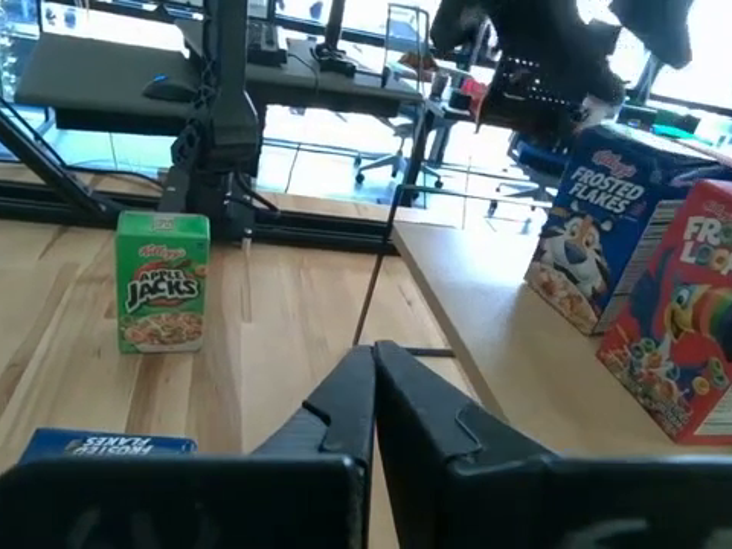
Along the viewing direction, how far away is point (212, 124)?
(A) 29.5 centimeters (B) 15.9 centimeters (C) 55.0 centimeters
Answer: (C) 55.0 centimeters
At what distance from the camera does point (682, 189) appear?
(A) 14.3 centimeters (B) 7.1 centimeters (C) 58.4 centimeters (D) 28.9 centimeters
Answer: (D) 28.9 centimeters
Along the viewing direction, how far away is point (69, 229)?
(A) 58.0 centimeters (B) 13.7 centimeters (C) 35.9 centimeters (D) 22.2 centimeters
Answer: (A) 58.0 centimeters
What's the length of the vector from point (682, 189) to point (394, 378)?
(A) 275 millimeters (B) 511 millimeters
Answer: (A) 275 millimeters
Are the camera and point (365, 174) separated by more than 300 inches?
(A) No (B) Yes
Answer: (A) No
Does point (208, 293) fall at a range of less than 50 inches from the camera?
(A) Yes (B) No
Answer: (A) Yes
